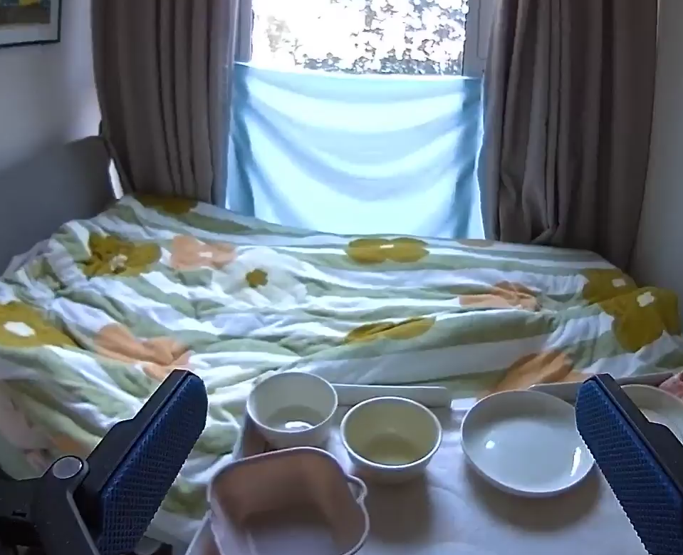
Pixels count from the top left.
Q: distance from camera to point (290, 375)? Report lengths in meters.
A: Roughly 0.65m.
Q: distance from camera to point (284, 518)? Report lengths in meters.
A: Roughly 0.49m.
Q: distance from camera to point (157, 231)? Report lengths in meters.
A: Roughly 1.64m.
Q: distance from camera to point (566, 454)? Report lengths in meters.
A: Roughly 0.56m.
